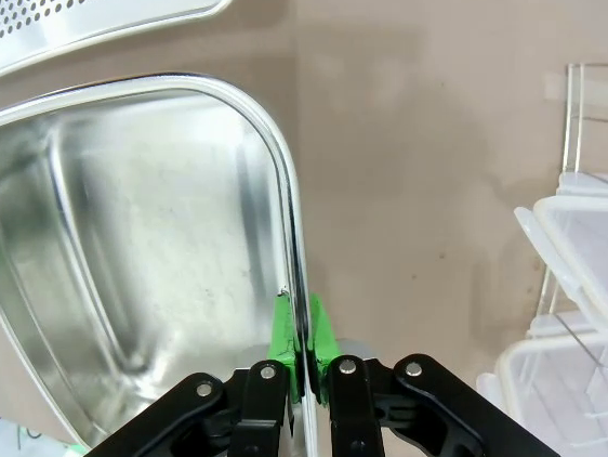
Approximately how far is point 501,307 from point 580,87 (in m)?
0.18

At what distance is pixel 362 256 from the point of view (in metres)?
0.29

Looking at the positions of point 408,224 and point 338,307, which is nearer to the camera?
point 408,224

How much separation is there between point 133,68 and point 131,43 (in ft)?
0.07

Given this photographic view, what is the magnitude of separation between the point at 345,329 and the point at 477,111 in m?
0.19

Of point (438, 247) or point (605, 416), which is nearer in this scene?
point (438, 247)

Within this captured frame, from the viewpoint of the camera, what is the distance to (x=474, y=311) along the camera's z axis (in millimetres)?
290

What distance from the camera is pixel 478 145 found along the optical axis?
0.819 feet

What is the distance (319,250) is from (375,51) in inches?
5.75

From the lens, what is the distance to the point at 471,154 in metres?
0.25

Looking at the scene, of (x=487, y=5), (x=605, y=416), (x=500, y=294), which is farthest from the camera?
(x=605, y=416)

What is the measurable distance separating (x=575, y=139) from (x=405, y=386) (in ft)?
0.81

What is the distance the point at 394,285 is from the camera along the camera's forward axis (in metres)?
0.29

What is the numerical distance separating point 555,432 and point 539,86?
35.3 cm

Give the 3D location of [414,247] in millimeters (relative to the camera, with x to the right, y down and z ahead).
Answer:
(81, 14, 280)

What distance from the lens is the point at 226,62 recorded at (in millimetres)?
253

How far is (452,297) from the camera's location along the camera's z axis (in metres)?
0.29

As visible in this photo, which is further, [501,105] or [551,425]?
[551,425]

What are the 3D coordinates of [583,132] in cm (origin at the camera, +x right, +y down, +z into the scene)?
(20.5, -7.2, 23.3)

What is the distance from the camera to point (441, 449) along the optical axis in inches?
3.48

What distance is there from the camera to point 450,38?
0.752ft

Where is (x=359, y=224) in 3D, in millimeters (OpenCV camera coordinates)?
(40, -3, 279)

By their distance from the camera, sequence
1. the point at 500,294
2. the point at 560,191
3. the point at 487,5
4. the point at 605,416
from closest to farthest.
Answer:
the point at 487,5, the point at 560,191, the point at 500,294, the point at 605,416
